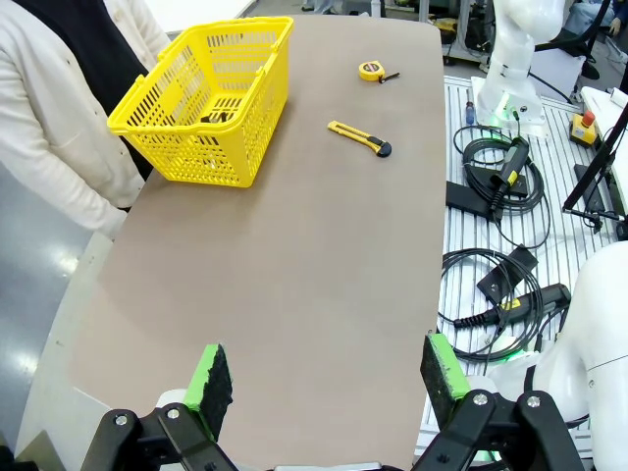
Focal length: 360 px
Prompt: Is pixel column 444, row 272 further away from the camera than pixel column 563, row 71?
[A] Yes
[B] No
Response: [B]

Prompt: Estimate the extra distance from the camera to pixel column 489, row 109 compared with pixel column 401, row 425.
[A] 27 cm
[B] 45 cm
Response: [B]

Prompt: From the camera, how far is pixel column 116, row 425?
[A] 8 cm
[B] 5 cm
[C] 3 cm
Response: [A]

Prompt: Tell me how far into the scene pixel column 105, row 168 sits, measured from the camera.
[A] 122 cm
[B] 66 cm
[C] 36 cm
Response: [B]

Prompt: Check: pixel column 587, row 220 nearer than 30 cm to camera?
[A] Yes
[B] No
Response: [B]

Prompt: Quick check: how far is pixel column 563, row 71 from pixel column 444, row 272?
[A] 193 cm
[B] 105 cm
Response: [A]

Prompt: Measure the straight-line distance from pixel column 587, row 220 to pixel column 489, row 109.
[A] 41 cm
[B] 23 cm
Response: [A]

